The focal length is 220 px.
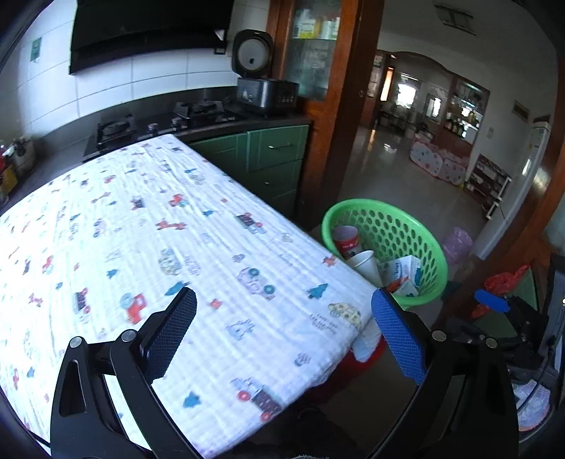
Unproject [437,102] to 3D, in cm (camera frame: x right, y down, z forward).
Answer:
(357.2, -291.4, 348.8)

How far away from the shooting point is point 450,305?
0.99 meters

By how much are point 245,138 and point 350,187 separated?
4.986 feet

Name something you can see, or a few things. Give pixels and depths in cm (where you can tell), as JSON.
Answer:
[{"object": "stove", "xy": [159, 120]}, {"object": "table", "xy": [159, 247], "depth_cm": 27.4}]

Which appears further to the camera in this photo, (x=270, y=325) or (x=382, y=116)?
(x=382, y=116)

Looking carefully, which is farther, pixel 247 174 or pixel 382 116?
pixel 382 116

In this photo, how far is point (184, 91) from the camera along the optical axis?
98.4 centimetres

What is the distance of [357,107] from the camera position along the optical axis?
42.85 inches

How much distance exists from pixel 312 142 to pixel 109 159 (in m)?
1.03

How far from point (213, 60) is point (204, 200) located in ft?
3.81

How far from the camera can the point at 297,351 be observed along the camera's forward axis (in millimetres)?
198

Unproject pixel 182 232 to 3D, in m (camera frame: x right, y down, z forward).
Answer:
(-0.152, 0.006, 0.303)

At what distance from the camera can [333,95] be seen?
96.3 centimetres

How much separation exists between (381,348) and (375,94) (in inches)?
215.85

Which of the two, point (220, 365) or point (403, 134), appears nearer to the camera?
point (220, 365)

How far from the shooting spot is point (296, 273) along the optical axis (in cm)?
27.5

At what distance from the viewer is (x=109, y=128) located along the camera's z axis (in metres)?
0.63

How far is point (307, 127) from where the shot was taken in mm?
1097
